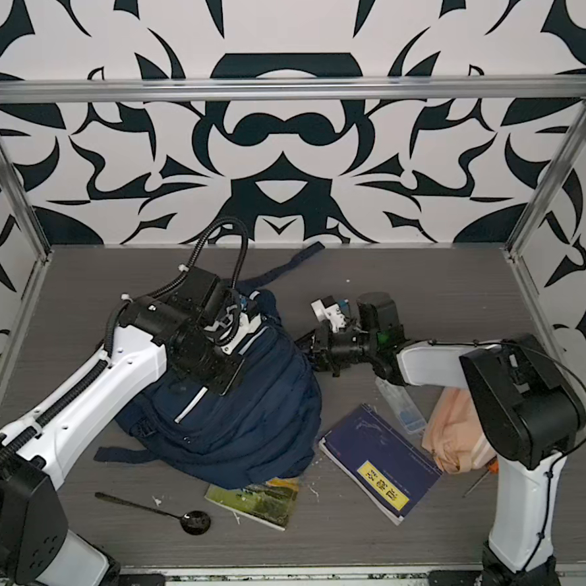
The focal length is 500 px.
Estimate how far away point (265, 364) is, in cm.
82.5
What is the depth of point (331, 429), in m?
0.917
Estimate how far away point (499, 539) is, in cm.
65.5
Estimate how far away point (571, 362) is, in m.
1.088
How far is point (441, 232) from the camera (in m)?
1.265
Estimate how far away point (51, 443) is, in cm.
44.6
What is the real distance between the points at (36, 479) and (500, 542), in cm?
58.6
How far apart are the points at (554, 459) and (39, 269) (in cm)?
116.5
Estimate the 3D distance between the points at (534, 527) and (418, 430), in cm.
31.8
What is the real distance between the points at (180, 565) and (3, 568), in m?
0.415
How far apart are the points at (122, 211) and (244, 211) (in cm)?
29.4
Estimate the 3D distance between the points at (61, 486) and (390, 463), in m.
0.604
